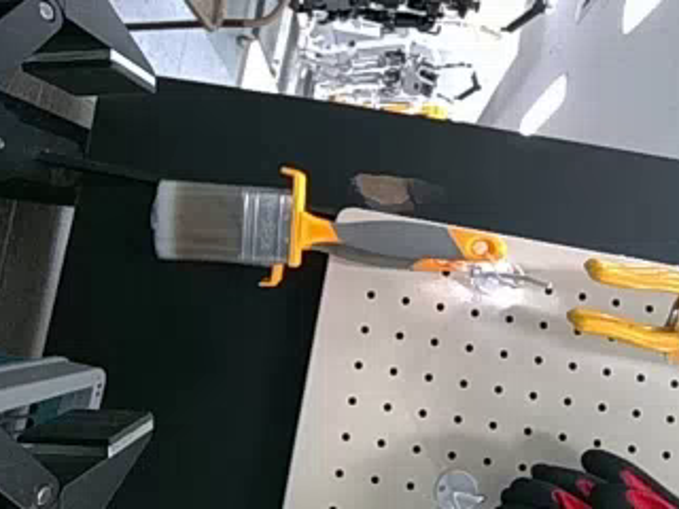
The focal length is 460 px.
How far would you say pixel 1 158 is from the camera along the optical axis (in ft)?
1.145

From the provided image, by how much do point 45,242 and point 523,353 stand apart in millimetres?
438

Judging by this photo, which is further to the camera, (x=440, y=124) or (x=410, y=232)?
(x=440, y=124)

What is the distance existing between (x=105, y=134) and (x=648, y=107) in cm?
212.2

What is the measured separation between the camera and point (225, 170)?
43.9 cm

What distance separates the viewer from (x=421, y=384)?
372 mm

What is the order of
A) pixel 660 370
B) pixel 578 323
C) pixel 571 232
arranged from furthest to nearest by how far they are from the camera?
pixel 571 232, pixel 660 370, pixel 578 323

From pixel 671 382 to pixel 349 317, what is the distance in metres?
0.274

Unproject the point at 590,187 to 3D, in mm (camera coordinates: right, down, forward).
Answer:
(237, -63, 415)

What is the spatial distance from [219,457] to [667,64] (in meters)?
2.294

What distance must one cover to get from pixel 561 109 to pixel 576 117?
0.240ft

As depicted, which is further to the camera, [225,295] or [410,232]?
[225,295]

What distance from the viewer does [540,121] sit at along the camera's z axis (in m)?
1.964

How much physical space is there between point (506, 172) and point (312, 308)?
0.220 meters

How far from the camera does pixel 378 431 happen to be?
0.370m

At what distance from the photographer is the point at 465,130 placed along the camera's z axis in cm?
42.9

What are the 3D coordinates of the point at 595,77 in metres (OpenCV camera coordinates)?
(1.112, -0.773, 1.907)

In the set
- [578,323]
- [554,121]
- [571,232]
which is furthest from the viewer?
[554,121]

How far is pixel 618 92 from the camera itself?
185.6cm

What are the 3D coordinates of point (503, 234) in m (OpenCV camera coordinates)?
(0.153, -0.019, 0.417)

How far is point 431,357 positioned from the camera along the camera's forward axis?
14.68 inches

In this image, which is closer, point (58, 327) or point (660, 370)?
point (660, 370)

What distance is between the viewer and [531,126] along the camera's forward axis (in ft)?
6.441
